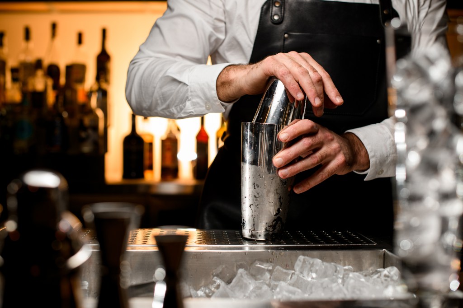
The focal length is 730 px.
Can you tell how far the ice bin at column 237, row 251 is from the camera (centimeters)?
95.0 cm from the camera.
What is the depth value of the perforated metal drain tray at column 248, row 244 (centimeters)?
It's roughly 97.6 cm from the lens.
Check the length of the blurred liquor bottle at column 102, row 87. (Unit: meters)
0.342 m or so.
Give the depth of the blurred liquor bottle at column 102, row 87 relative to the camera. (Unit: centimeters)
Maybe 204.9 cm.
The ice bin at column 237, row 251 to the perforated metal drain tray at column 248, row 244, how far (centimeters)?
Somewhere around 2.9 cm.
